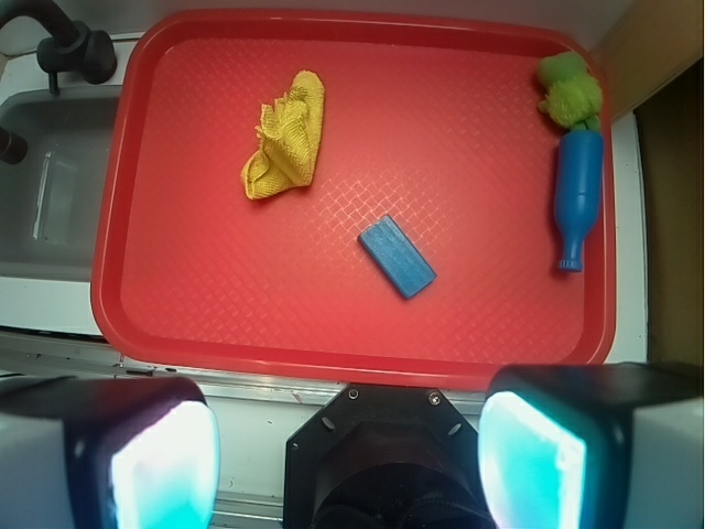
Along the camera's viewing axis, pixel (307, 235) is 29.5 centimetres out.
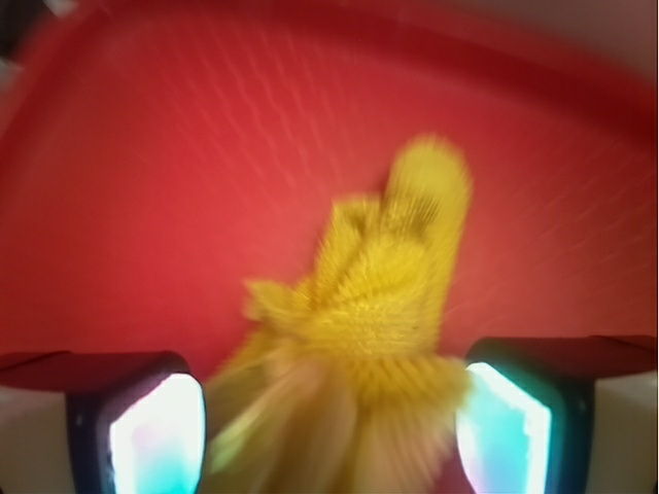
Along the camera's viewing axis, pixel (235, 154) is 12.2 centimetres out.
